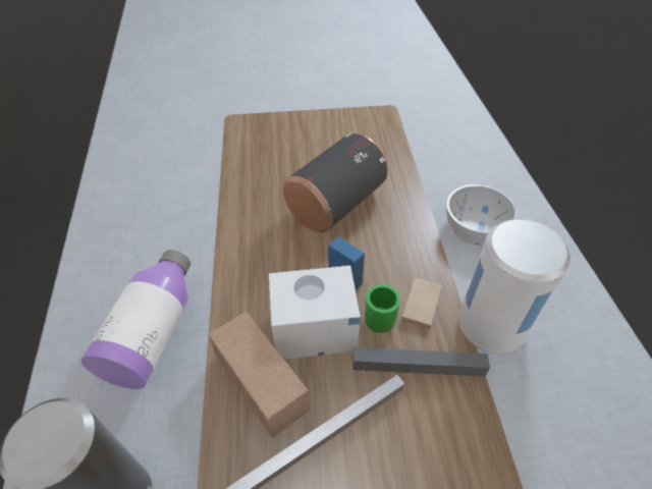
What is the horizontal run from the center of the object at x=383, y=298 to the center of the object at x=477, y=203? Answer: ~0.175 meters.
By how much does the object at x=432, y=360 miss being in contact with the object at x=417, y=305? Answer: ~0.033 meters.
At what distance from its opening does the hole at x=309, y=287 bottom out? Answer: ~0.016 meters.
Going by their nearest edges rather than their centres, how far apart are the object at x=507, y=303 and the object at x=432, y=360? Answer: ~0.010 meters.
